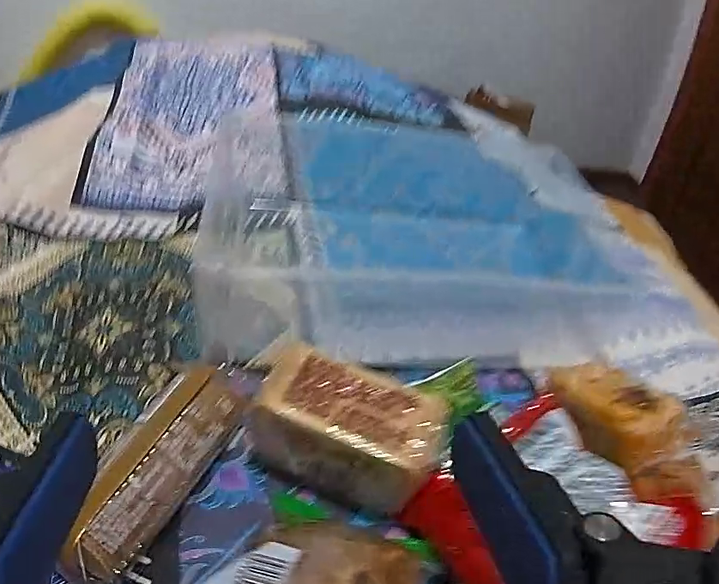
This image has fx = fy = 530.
Tell me the distance from the camera to the spot at [78, 59].
About 43.3 in.
Which one is closer to the lens, the spot at [557, 111] or the spot at [449, 145], in this image?
The spot at [449, 145].
Checking: how far is the spot at [470, 333] from my camera right now?
About 11.0 in.
